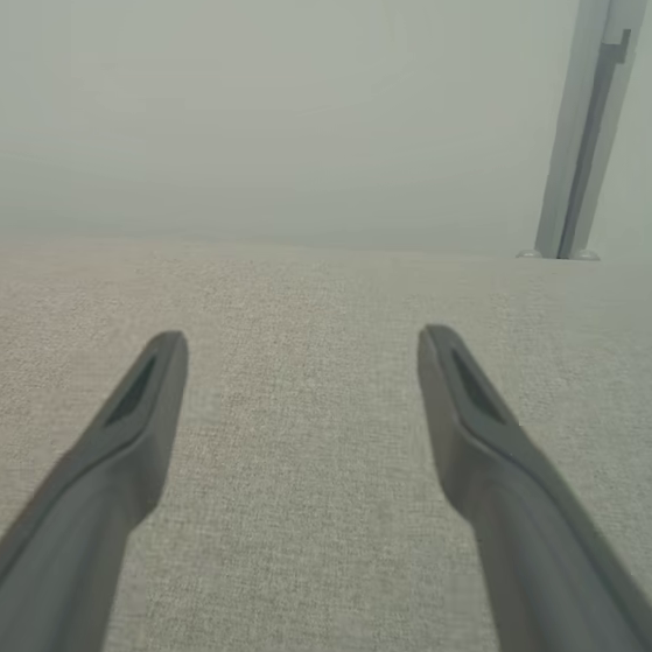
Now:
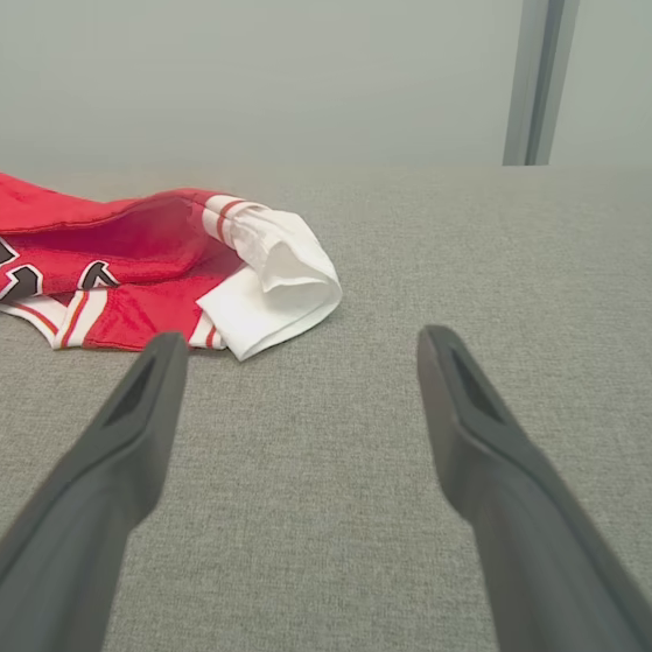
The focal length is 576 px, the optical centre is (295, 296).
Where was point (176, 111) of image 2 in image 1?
[179, 164]
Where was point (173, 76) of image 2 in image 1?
[177, 127]
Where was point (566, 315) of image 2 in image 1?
out of view
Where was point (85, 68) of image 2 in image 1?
[83, 113]
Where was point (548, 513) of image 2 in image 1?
on the gripper
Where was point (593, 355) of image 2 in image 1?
out of view
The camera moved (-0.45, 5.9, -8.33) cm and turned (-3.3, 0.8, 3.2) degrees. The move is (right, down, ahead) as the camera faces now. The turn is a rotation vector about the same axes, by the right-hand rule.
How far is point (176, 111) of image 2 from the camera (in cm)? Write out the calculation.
Same point in image 1: (179, 164)
Lens distortion: small
With the camera's turn undone = (179, 164) rotated by (3.3, -0.8, -3.2) degrees = (161, 135)
Parallax in y = 135 - 111 = 24 px
Pixels from centre = 135 - 296 = -161 px
Depth = (focal length * move down - pixels from centre * move ahead) / parallax = (576 * 5.9 - (-161) * (-8.33)) / 24 = (3398.4 - 1341.13) / 24 = 2057.27 / 24 = 85.7 cm
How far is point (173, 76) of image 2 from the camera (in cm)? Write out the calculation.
Same point in image 1: (177, 127)
Lens distortion: small
With the camera's turn undone = (177, 127) rotated by (3.3, -0.8, -3.2) degrees = (156, 97)
Parallax in y = 97 - 76 = 21 px
Pixels from centre = 97 - 296 = -199 px
Depth = (focal length * move down - pixels from centre * move ahead) / parallax = (576 * 5.9 - (-199) * (-8.33)) / 21 = (3398.4 - 1657.67) / 21 = 1740.73 / 21 = 82.9 cm
